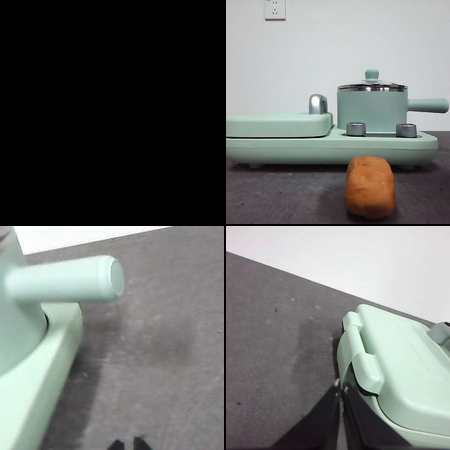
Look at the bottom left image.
(1) For this image, determine the depth of the spot at pixel <91, 309>. Answer in a sentence.
Solution: The estimated depth of the spot at pixel <91, 309> from the camera is 505 mm.
(2) Are the camera and the spot at pixel <182, 349> separated by more than 200 mm? (yes/no)
Solution: yes
(3) So how far away from us is the spot at pixel <205, 352> in this picture? Answer in a sentence.
Solution: The spot at pixel <205, 352> lies at roughly 369 mm from the camera.
(4) depth from camera for the spot at pixel <123, 423>
Answer in a sentence.
Solution: In camera coordinates, the spot at pixel <123, 423> has a depth of 316 mm.
(5) If I'm looking through this camera, how far away is the spot at pixel <20, 438>? Answer in a sentence.
Solution: The distance from the camera to the spot at pixel <20, 438> comes out to 256 mm.
(6) Looking at this photo, would you say the spot at pixel <125, 271> is nearer to the camera than the spot at pixel <108, 343>? (yes/no)
Solution: no
(7) How far are the spot at pixel <125, 271> and the spot at pixel <91, 309> from each other? Answer in a sentence.
Solution: A string stretched from the spot at pixel <125, 271> to the spot at pixel <91, 309> would measure 105 mm.
